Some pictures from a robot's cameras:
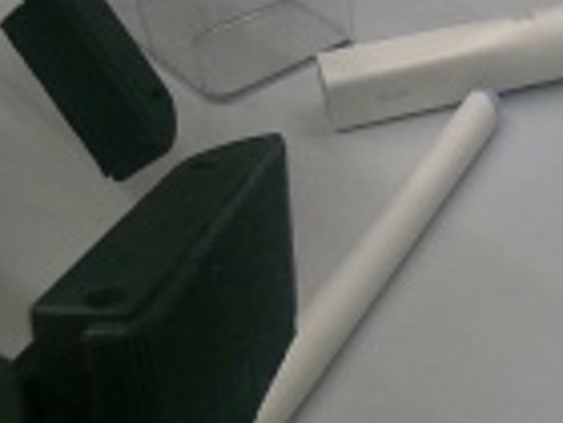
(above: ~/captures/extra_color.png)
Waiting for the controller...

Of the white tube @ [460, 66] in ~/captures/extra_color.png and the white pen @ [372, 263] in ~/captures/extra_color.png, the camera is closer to the white pen.
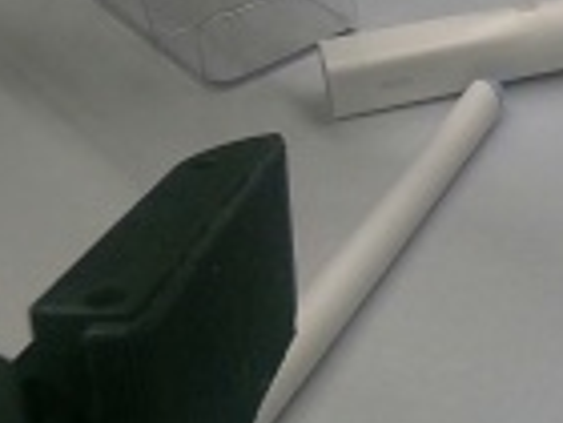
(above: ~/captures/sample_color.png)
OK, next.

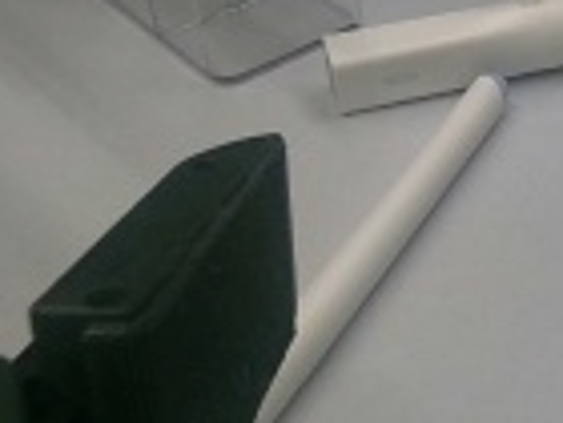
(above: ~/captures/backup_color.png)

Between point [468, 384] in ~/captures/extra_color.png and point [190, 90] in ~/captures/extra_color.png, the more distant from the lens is point [190, 90] in ~/captures/extra_color.png.
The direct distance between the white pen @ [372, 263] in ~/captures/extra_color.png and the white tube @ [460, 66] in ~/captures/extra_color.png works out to 3.2 in.
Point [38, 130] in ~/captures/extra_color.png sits 11.7 in from the camera.
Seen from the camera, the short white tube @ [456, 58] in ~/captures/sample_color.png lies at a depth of 10.4 in.
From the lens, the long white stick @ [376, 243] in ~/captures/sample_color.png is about 8.6 in away.
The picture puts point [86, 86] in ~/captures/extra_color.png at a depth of 7.6 in.
